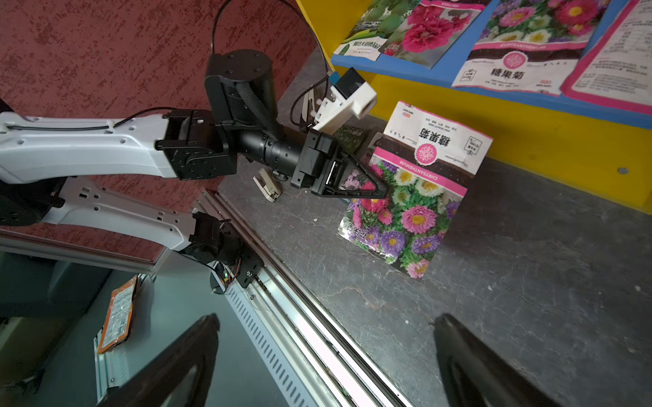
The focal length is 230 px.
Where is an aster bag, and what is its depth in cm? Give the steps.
Location: (429, 154)
Edges: (370, 166), (456, 210)
Span in pixels = sqrt((456 - 370)^2 + (210 - 166)^2) = 97 px
Actual span ≈ 10.9 cm
Depth = focal length * actual span / span in pixels = 230 * 10.9 / 97 = 25.8 cm
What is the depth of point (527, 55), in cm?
27.5
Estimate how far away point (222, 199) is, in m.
0.722
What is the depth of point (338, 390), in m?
0.365
